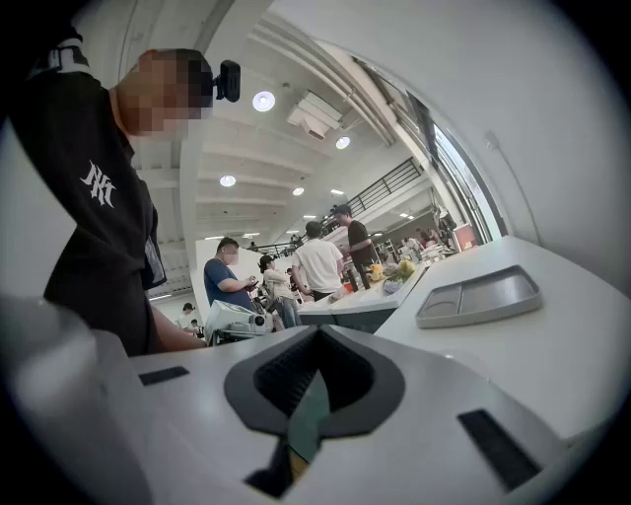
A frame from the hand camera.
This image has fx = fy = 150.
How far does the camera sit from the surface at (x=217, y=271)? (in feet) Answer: The surface at (x=217, y=271) sits about 4ft away.
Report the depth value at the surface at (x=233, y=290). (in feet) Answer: 4ft, roughly.
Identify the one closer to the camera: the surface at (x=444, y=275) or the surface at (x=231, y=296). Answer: The nearer one is the surface at (x=444, y=275).
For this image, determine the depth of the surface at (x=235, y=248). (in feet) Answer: It's about 5ft away.
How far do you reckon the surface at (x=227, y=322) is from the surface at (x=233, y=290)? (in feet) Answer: They're about 4ft apart.
